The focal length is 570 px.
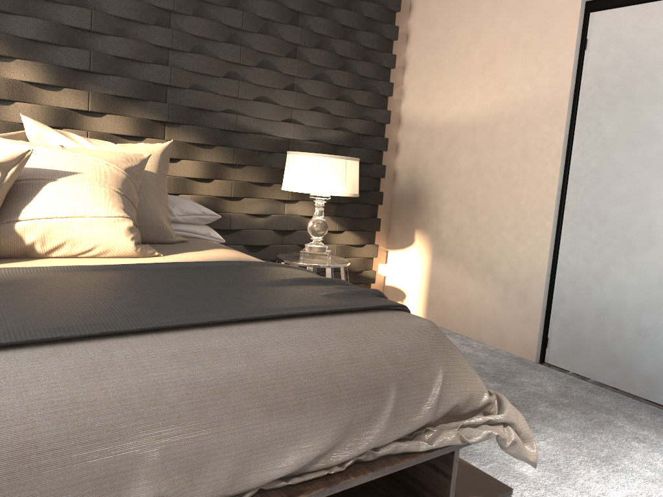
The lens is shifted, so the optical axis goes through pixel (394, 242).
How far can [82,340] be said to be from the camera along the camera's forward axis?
1253 mm

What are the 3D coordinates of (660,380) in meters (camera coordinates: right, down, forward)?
(1.35, 0.70, 2.89)

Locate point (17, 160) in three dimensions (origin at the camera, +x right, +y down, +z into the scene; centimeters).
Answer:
(-124, -27, 187)

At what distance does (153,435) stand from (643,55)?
113 inches

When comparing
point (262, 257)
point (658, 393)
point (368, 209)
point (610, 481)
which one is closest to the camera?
point (610, 481)

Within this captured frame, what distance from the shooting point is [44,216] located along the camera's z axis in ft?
6.33

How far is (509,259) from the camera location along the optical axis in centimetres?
355

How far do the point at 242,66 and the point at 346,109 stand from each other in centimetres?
77

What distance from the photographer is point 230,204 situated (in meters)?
3.51

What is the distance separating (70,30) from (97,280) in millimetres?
1793

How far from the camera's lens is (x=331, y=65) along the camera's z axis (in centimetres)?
378

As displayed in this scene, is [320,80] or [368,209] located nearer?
[320,80]

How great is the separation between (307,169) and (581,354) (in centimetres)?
187

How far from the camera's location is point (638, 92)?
298 cm

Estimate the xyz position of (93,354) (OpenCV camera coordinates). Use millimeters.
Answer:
(-635, 237, 1203)

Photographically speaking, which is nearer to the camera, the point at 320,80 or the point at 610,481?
the point at 610,481

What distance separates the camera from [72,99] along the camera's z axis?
9.34ft

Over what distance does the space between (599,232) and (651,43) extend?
101 cm

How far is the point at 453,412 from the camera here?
173 centimetres

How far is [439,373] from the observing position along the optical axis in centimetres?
168

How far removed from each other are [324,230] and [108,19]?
1.57m

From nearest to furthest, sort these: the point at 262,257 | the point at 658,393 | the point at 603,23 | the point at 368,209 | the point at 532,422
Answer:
the point at 532,422
the point at 658,393
the point at 603,23
the point at 262,257
the point at 368,209

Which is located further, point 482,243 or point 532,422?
point 482,243
